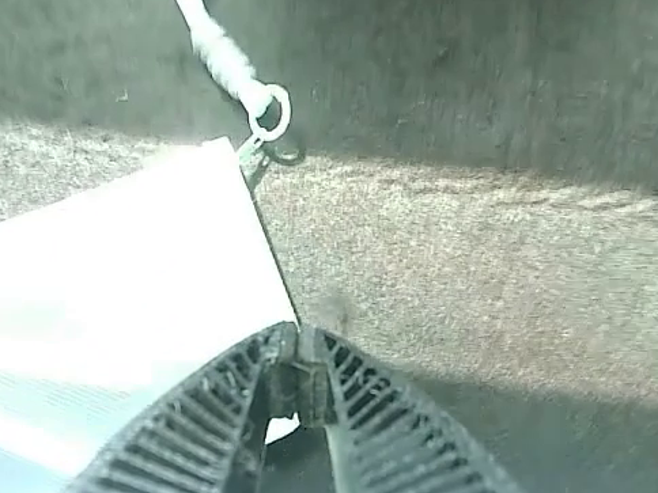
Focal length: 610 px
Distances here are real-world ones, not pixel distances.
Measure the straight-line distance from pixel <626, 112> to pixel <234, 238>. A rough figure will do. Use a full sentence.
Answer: Taking depth into account, pixel <626, 112> and pixel <234, 238> are 0.18 m apart.
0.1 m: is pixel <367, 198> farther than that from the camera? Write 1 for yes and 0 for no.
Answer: 1
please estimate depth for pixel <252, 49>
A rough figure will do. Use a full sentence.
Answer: The z-distance from the camera to pixel <252, 49> is 0.28 m.
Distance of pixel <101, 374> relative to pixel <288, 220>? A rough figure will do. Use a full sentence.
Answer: The segment joining pixel <288, 220> and pixel <101, 374> has a length of 0.10 m.
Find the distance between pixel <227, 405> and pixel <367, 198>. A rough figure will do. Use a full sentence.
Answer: Taking depth into account, pixel <227, 405> and pixel <367, 198> are 0.17 m apart.
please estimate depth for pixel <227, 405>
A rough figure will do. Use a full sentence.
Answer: The camera sees pixel <227, 405> at a depth of 0.11 m.
